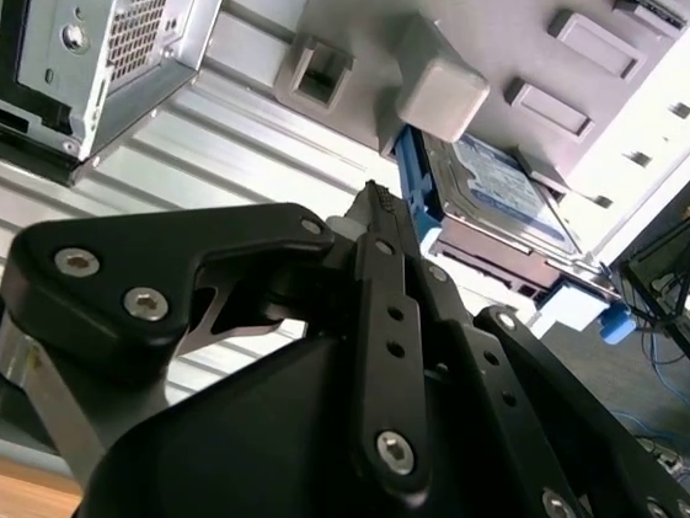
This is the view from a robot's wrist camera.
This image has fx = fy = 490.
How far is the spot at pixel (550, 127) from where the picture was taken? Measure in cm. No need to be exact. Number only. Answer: 32
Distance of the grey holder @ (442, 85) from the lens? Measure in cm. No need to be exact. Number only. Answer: 18
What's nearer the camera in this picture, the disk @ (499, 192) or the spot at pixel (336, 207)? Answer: disk @ (499, 192)
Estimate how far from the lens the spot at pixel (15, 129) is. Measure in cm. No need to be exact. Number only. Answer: 18
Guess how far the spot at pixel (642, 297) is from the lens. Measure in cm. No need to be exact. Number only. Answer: 115
